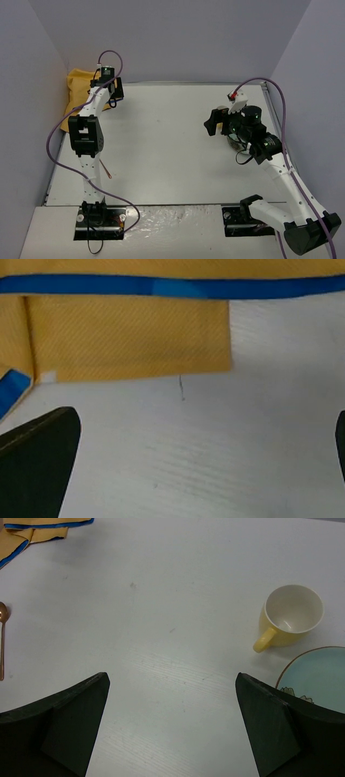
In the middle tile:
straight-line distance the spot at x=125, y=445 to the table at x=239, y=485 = 7.0 cm
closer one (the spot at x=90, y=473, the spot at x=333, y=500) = The spot at x=333, y=500
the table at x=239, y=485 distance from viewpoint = 24.6 cm
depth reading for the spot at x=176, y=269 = 23.4 cm
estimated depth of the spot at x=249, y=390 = 23.7 cm
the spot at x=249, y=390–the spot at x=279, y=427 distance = 2.7 cm
